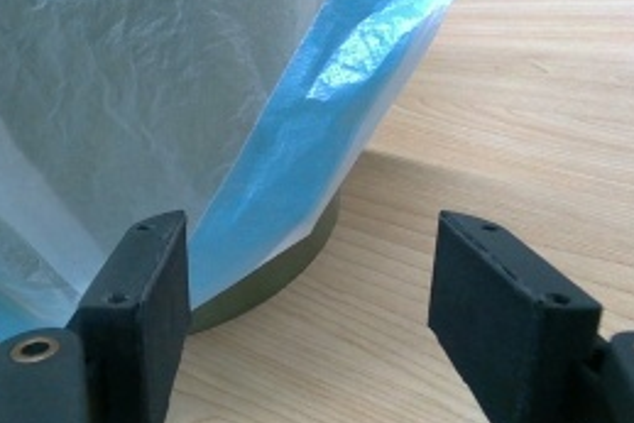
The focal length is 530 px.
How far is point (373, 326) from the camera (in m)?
0.199
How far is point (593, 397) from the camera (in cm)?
6.7
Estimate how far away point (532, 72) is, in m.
0.321
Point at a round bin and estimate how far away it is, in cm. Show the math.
Position in the image: (287, 267)
Opposite edges: (198, 331), (337, 219)
Size in the image = √((337 - 198)² + (331 - 219)²) = 179 px
Real size ≈ 8.2 cm
Depth = focal length × real size / size in the image = 530 × 8.2 / 179 = 24.3 cm
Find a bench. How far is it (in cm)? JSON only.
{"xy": [605, 138], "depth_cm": 25.3}
